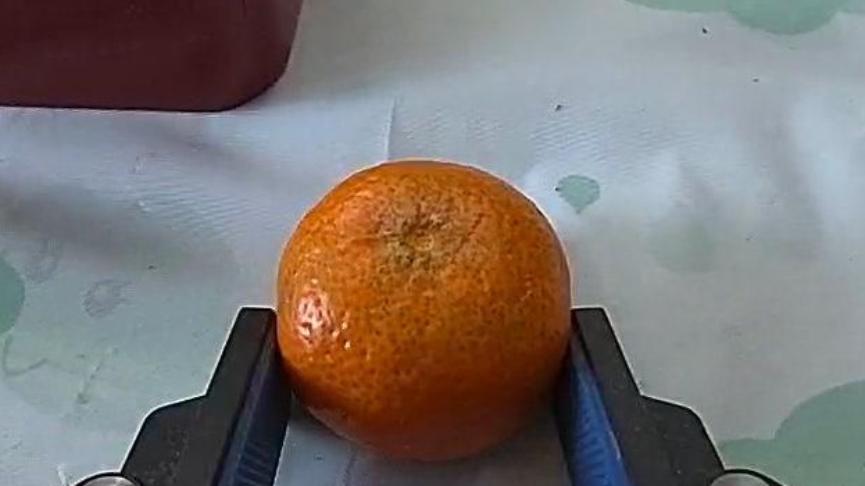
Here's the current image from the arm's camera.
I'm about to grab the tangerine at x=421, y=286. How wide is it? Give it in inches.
Approximately 1.5 in
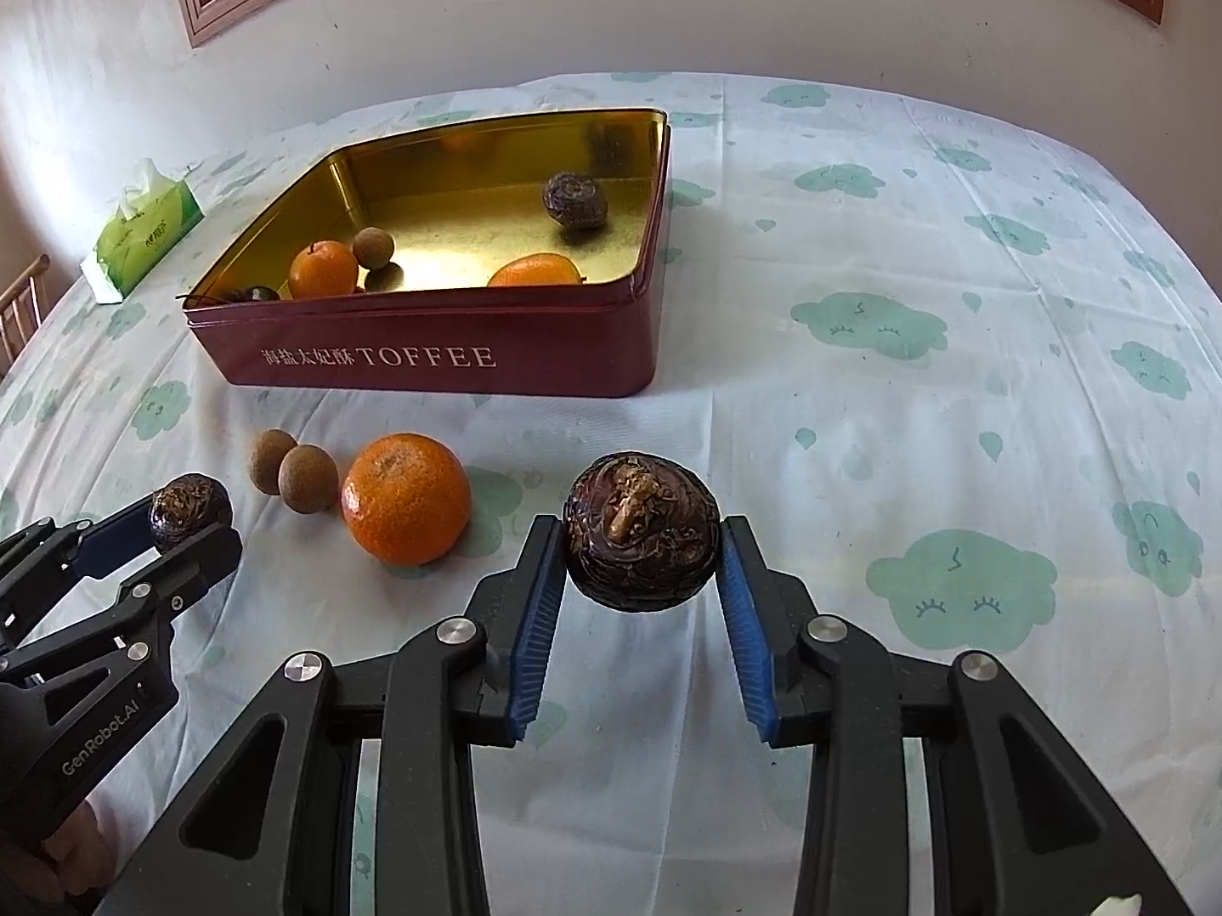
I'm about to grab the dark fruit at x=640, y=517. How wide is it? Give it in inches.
Approximately 1.3 in
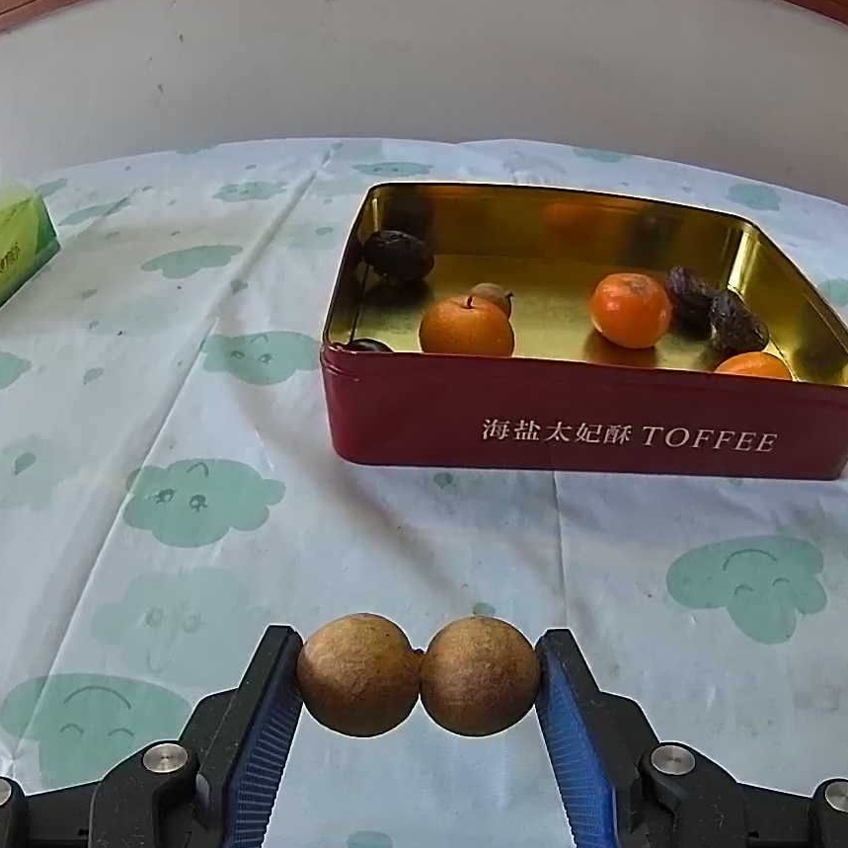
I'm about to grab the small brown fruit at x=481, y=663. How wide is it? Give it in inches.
Approximately 0.9 in
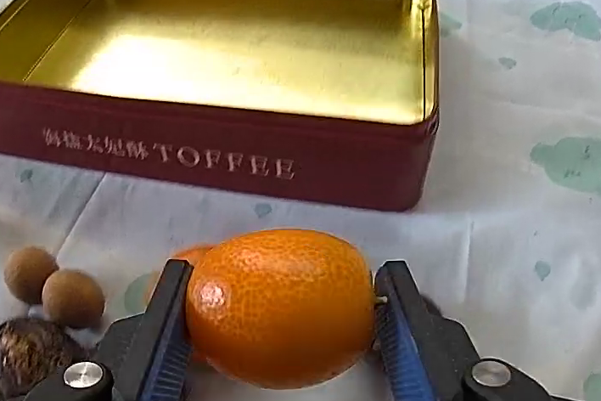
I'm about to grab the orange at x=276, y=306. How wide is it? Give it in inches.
Approximately 1.5 in
